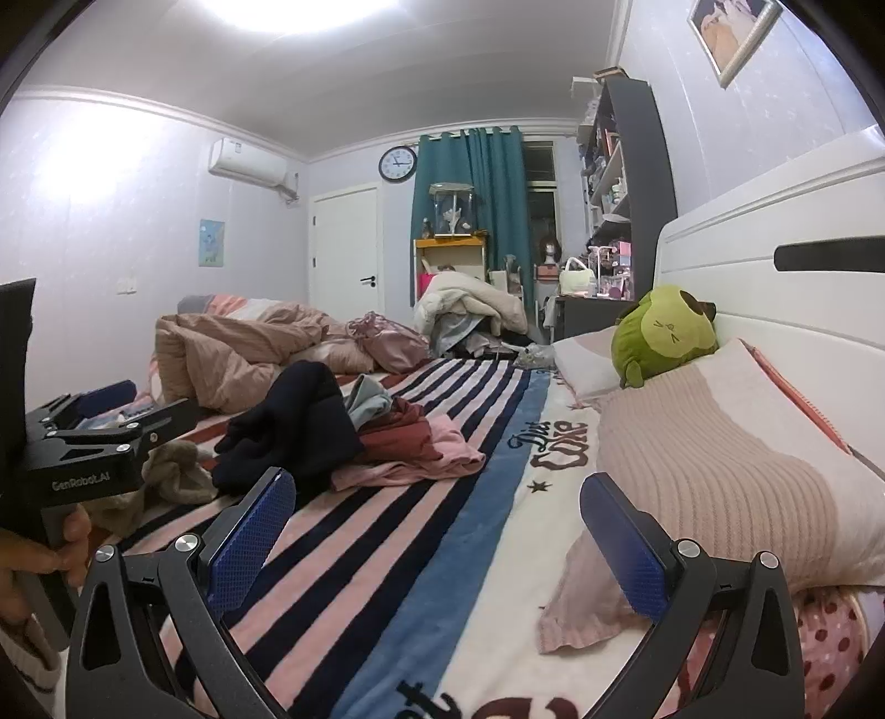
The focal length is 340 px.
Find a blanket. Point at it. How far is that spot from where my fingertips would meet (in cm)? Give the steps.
Where the fingertips would meet: pixel (438, 470), depth ≈ 12.9 cm
Blanket: pixel (456, 293), depth ≈ 189.1 cm
Forward = object depth - fingertip depth = 189.1 - 12.9 = 176.2 cm
Right of the fingertips ≈ 11.6 cm
Down from the fingertips ≈ -50.6 cm
Straight-line distance = √(forward² + right² + down²) = √(176.2² + 11.6² + (-50.6)²) = 183.7 cm
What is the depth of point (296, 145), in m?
2.825
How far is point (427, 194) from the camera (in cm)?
288.5
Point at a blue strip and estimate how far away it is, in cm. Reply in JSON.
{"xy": [416, 647], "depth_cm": 22.1}
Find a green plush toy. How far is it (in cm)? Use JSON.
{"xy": [668, 331], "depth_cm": 63.6}
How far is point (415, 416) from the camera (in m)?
0.564
